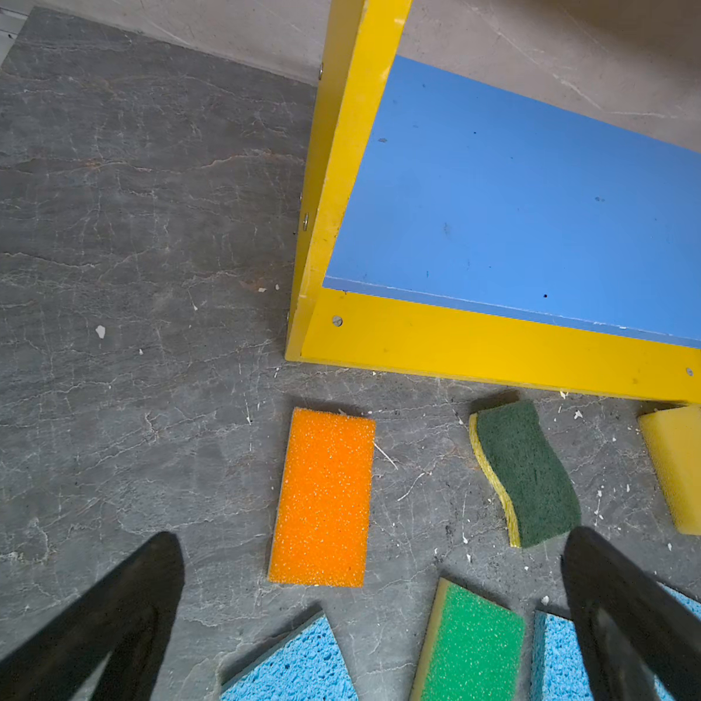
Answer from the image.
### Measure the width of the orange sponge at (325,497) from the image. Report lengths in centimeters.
6.8 centimeters

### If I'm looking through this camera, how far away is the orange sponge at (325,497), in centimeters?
29.7 centimeters

